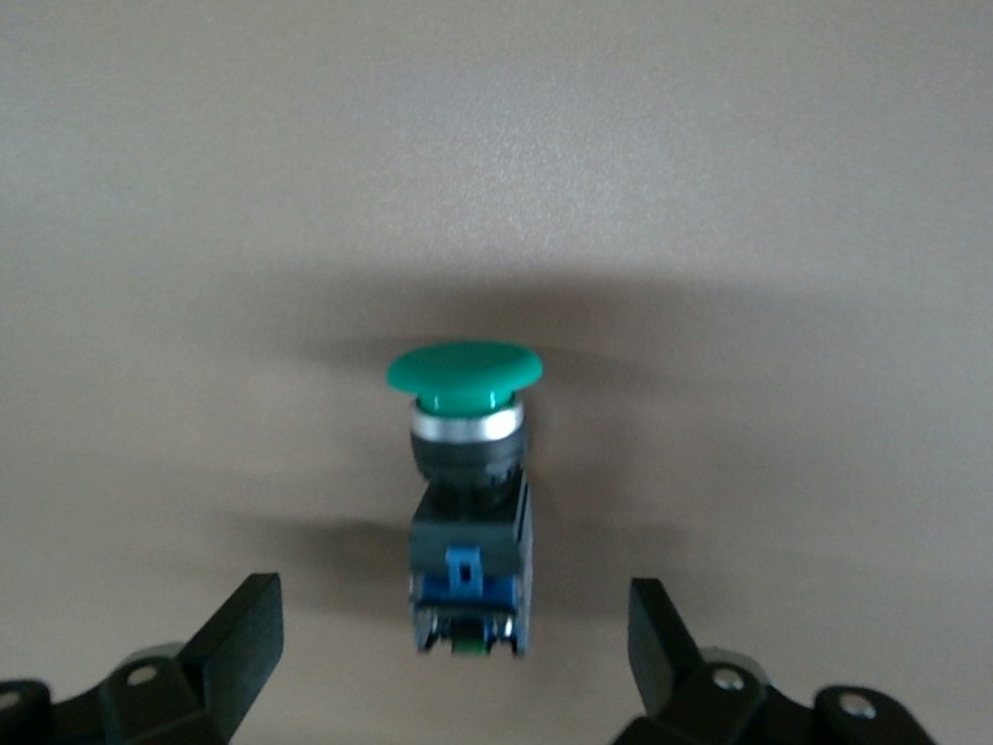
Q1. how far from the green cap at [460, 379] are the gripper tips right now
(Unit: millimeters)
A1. 64 mm

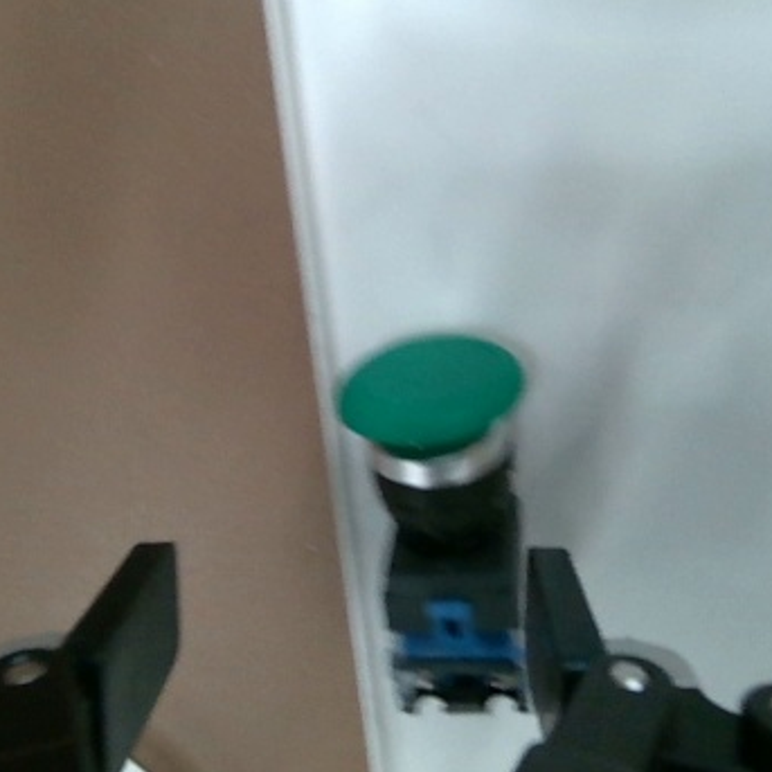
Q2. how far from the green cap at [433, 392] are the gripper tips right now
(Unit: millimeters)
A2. 64 mm

